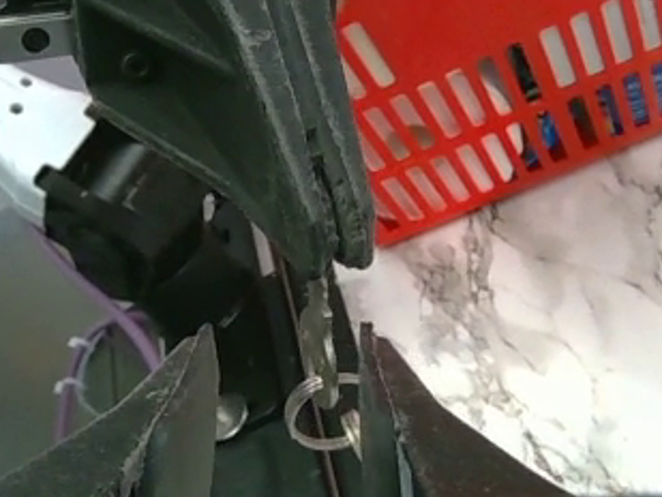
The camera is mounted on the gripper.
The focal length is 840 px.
Query: Camera-to-spot at pixel x=7, y=22 range? Answer in a sentence.
Result: The depth at the spot at pixel x=7, y=22 is 17.7 cm.
Query: Camera-to-spot at pixel x=71, y=234 range? Answer in a sentence.
Result: The depth at the spot at pixel x=71, y=234 is 43.3 cm.
Query: Camera-to-spot at pixel x=247, y=226 range? Answer in a sentence.
Result: The depth at the spot at pixel x=247, y=226 is 57.5 cm.
Query: Camera-to-spot at pixel x=345, y=16 range? Answer in a sentence.
Result: The depth at the spot at pixel x=345, y=16 is 37.2 cm.
Query: Camera-to-spot at pixel x=472, y=393 range? Answer in a sentence.
Result: The depth at the spot at pixel x=472, y=393 is 42.0 cm.
Query: Camera-to-spot at pixel x=656, y=103 range? Answer in a sentence.
Result: The depth at the spot at pixel x=656, y=103 is 43.9 cm.
Query: camera to the spot at pixel x=174, y=330 distance pls
Answer in a sentence.
Result: In camera coordinates, the spot at pixel x=174, y=330 has a depth of 50.6 cm.
